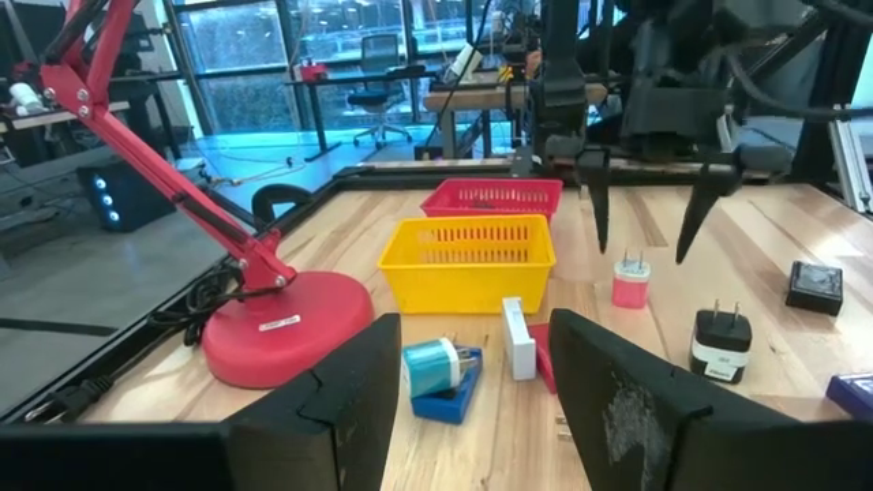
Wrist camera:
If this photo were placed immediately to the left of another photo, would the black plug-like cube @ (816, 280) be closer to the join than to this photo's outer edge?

Yes

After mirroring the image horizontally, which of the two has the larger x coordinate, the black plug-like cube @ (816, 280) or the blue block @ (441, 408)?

The blue block

